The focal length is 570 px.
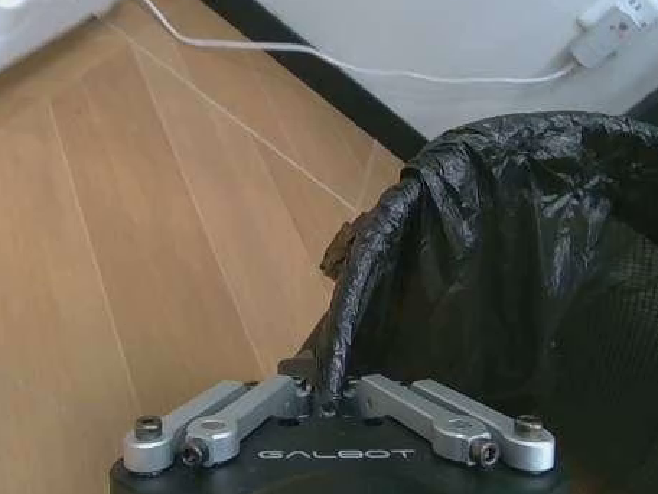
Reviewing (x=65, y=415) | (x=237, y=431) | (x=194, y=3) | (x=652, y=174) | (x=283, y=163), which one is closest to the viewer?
(x=237, y=431)

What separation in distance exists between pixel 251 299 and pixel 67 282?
0.649ft

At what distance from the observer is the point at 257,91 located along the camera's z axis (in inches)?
34.53

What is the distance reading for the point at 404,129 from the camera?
1.01 metres

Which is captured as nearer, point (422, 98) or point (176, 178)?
point (176, 178)

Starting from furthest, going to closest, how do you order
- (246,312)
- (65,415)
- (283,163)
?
(283,163)
(246,312)
(65,415)

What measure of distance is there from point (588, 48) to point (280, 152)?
48.0 centimetres

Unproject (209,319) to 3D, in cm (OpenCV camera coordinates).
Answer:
(-12.0, 7.3, 56.6)

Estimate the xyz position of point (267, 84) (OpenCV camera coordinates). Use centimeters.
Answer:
(-9.9, -26.3, 91.0)

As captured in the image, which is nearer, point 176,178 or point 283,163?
point 176,178

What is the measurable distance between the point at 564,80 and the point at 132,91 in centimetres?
66.4

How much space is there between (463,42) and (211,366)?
66.3 cm

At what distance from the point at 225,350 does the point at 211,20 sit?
0.60m

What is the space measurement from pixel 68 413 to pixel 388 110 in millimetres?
744

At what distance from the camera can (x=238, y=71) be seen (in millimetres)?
877

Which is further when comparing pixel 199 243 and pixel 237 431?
pixel 199 243

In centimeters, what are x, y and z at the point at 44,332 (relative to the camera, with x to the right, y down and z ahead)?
(-23.4, 7.1, 45.0)

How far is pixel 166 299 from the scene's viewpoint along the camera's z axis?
1.794ft

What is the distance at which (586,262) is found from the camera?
0.25 metres

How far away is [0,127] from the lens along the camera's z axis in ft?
1.76

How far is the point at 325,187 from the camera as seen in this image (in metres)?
0.84

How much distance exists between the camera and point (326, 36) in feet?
3.09

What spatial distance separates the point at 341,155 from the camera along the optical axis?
92.9 cm
